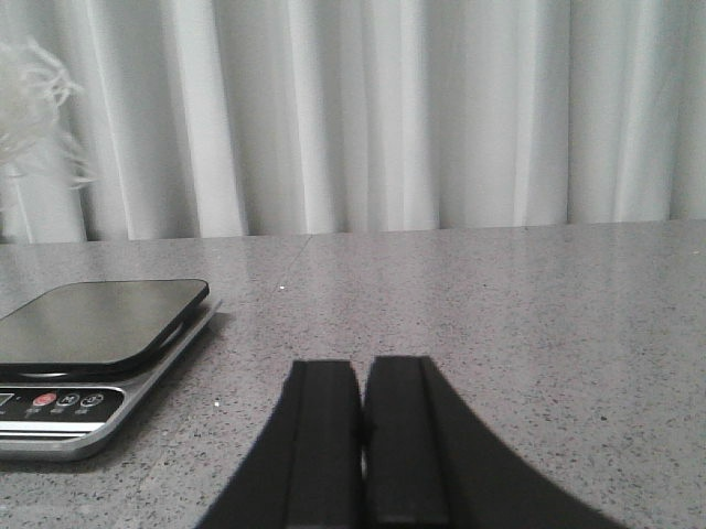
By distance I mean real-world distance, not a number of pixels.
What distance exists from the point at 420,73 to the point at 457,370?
418mm

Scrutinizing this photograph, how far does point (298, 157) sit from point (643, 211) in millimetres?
441

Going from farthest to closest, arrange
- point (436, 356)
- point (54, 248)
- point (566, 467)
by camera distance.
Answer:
point (54, 248) > point (436, 356) > point (566, 467)

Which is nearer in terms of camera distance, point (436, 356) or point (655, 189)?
point (436, 356)

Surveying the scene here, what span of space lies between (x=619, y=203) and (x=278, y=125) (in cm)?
44.4

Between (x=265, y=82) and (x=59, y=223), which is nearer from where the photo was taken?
(x=265, y=82)

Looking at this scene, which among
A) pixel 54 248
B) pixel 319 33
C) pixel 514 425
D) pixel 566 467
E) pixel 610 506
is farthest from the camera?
pixel 54 248

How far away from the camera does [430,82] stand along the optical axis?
662 millimetres

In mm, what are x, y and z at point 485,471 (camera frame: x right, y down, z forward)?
(18, 28, 71)

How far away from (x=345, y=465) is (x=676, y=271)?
52.8 cm

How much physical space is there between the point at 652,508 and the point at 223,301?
34.9 cm

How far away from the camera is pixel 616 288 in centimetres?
47.8

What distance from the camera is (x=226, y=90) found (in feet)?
2.257

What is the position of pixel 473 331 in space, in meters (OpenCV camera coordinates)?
(0.094, 0.060, 0.413)

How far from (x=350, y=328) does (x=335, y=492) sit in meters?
0.364

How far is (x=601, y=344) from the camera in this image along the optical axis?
0.381 meters

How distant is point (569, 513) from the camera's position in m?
0.063

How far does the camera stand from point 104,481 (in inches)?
10.98

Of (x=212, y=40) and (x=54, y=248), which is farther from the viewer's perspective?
(x=54, y=248)

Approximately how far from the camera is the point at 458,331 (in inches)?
16.32

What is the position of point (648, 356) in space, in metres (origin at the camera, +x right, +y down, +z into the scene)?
(0.197, 0.069, 0.361)

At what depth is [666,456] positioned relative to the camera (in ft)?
0.877

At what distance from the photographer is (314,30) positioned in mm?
657
